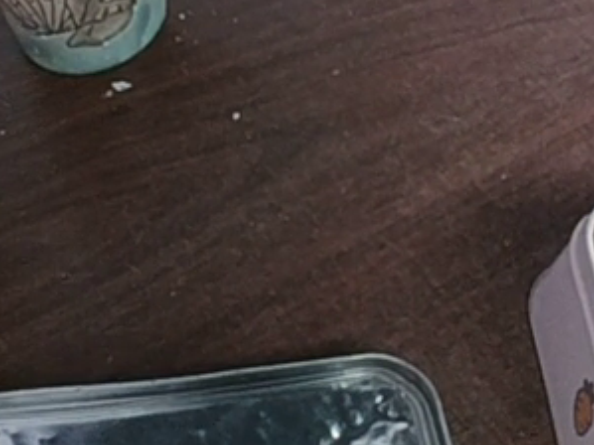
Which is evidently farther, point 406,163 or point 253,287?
point 406,163

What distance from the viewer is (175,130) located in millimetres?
274

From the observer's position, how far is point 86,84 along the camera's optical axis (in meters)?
0.285

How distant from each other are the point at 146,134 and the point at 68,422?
0.396 ft

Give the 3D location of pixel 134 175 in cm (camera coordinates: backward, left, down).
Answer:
(-26.3, 6.6, -1.8)

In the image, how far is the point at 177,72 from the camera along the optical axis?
0.948 feet

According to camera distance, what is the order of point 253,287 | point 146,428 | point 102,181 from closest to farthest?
point 146,428, point 253,287, point 102,181

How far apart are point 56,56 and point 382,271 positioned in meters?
0.167

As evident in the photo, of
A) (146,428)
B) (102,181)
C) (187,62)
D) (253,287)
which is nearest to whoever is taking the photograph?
(146,428)

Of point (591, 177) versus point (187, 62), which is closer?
point (591, 177)

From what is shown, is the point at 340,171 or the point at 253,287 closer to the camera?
the point at 253,287

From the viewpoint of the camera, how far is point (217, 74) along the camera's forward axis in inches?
11.35

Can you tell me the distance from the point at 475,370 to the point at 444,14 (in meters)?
0.174

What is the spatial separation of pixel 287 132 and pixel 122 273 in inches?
3.47

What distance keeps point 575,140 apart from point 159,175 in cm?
17.7

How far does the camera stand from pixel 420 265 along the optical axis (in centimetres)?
24.6

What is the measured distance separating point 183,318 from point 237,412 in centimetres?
4.0

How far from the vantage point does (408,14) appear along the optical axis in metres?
0.307

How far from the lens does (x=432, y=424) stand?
20.9 centimetres

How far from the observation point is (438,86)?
28.6 cm

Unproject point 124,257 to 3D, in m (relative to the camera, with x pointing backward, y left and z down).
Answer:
(-0.247, 0.065, 0.014)

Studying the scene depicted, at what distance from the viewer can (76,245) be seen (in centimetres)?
24.9

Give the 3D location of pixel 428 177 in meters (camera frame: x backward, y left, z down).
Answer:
(-0.264, -0.052, -0.018)
